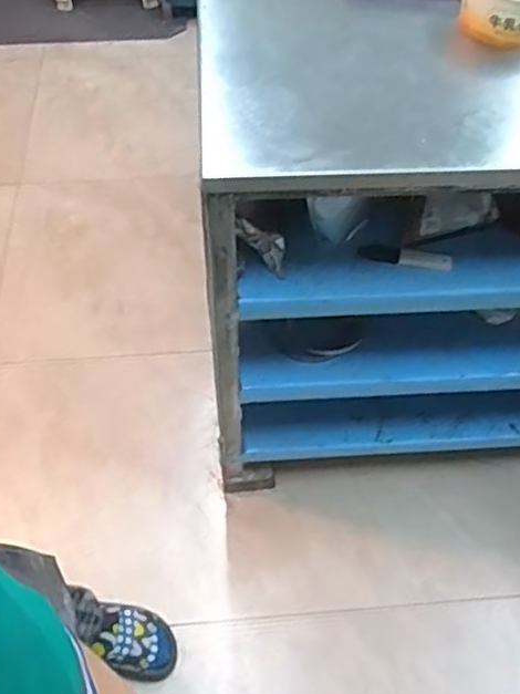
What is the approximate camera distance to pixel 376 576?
141.2 centimetres

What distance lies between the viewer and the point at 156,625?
124.2cm

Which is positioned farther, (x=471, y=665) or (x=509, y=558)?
(x=509, y=558)

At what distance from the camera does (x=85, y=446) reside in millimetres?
1492

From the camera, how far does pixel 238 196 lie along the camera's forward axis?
74.1 cm

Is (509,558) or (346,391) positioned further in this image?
(509,558)

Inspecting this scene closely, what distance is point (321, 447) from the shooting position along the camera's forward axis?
1319 mm

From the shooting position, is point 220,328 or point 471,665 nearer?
point 220,328

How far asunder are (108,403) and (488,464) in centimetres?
84.8

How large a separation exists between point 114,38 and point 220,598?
1.980 m

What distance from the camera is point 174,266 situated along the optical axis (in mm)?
1808

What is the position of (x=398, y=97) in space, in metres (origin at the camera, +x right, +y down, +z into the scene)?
(0.164, -0.294, 0.792)

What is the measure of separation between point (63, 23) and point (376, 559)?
2095 mm

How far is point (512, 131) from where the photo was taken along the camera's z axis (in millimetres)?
792

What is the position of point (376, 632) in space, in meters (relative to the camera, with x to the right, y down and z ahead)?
(0.218, 0.532, 1.275)

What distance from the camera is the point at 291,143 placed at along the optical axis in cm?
73.7

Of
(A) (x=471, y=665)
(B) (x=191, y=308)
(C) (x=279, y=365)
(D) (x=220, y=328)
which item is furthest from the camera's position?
(B) (x=191, y=308)

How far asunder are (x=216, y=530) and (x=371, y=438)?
36.7 cm

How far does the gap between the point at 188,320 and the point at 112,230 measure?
400mm

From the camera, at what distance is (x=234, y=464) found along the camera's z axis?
4.410 ft

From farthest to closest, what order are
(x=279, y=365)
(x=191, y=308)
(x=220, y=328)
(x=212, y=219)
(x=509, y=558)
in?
(x=191, y=308) → (x=509, y=558) → (x=279, y=365) → (x=220, y=328) → (x=212, y=219)

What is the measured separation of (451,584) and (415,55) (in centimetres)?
102.0

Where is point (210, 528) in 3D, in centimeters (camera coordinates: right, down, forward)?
(-10.0, 36.8, 138.4)
